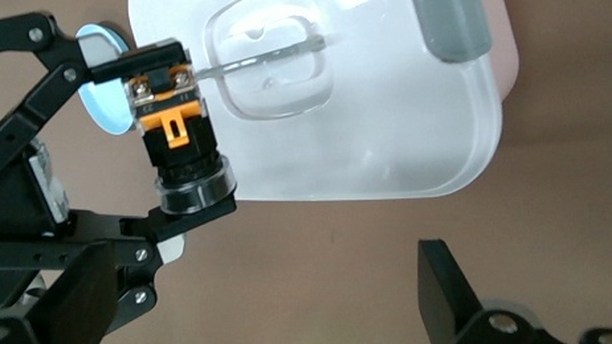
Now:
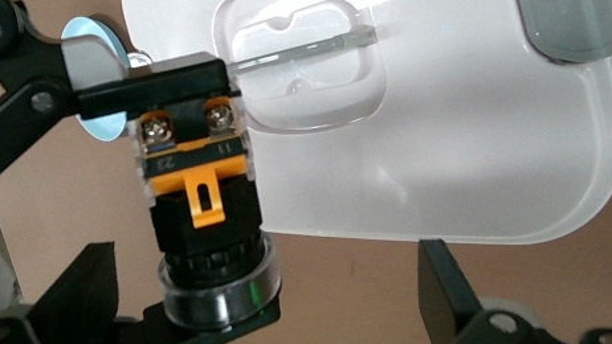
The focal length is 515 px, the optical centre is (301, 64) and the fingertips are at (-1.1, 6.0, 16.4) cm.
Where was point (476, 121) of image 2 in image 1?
[395, 106]
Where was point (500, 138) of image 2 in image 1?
[412, 119]
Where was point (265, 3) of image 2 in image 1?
[243, 18]
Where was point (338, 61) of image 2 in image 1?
[298, 63]
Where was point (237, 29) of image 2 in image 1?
[223, 38]
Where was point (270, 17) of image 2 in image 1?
[248, 29]
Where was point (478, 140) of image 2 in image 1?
[397, 122]
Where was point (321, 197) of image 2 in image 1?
[292, 170]
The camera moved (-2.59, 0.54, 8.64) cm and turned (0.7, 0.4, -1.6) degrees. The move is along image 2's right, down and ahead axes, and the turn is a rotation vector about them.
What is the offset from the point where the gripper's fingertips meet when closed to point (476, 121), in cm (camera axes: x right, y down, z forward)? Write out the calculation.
Same point in image 1: (395, 106)
Lens distortion: small
Corrected for the turn = (395, 106) rotated by (-0.7, -0.4, 1.6) degrees = (390, 115)
Shift in x = 390 - 476 = -86 px
Pixels from centre = 390 - 301 = 89 px
Depth = (focal length × move right - pixels from centre × move ahead) / shift = (515 × (-2.59) - 89 × 8.64) / (-86) = (-1333.85 - 768.96) / (-86) = -2102.81 / (-86) = 24.5 cm
Right of the camera = (x - centre x) × depth / focal length = (476 - 301) × 24.5 / 515 = 8.3 cm
Down from the camera = (y - centre y) × depth / focal length = (121 - 64) × 24.5 / 515 = 2.7 cm
From the fingertips = (right, down, depth) - fingertips = (8.3, 2.7, 24.5) - (-1.1, 6.0, 16.4) = (9.4, -3.3, 8.1) cm
Between the fingers? no
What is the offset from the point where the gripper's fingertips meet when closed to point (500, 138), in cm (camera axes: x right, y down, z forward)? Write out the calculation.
Same point in image 1: (412, 119)
Lens distortion: small
Corrected for the turn = (412, 119) rotated by (-0.7, -0.4, 1.6) degrees = (407, 128)
Shift in x = 407 - 500 = -93 px
Pixels from centre = 407 - 301 = 106 px
Depth = (focal length × move right - pixels from centre × move ahead) / shift = (515 × (-2.59) - 106 × 8.64) / (-93) = (-1333.85 - 915.84) / (-93) = -2249.69 / (-93) = 24.2 cm
Right of the camera = (x - centre x) × depth / focal length = (500 - 301) × 24.2 / 515 = 9.4 cm
Down from the camera = (y - centre y) × depth / focal length = (138 - 64) × 24.2 / 515 = 3.5 cm
From the fingertips = (right, down, depth) - fingertips = (9.4, 3.5, 24.2) - (-1.1, 6.0, 16.4) = (10.5, -2.5, 7.8) cm
Between the fingers? no
